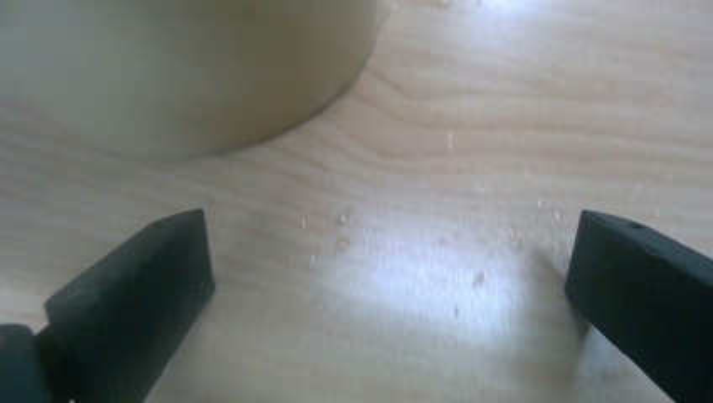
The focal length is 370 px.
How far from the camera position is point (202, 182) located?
113mm

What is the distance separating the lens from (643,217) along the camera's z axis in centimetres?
10.6

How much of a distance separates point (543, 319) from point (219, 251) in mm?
89

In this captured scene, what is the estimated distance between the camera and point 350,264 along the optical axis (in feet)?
0.332

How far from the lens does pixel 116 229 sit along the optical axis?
10.7 cm

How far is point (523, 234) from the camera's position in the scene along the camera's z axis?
0.104 meters

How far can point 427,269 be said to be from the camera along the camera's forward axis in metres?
0.100

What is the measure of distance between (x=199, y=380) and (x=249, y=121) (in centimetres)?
7.0

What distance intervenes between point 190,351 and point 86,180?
6.8 cm

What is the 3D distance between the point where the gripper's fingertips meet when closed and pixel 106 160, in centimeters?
9.1

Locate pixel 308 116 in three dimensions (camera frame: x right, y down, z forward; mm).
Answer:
(-15, -28, 119)

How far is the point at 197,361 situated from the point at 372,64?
109 mm

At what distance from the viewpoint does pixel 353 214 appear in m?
0.108

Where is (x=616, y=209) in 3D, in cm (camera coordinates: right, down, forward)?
(7.7, 0.2, 10.7)

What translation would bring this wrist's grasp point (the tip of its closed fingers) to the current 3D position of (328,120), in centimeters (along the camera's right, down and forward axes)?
(-1.8, -3.4, 1.0)

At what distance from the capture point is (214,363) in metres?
0.091

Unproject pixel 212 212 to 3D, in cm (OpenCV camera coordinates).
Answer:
(-4.3, 0.3, 10.9)

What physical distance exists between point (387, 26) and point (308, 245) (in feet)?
0.304

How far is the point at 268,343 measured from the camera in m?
0.093

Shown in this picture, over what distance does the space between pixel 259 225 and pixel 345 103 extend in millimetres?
51
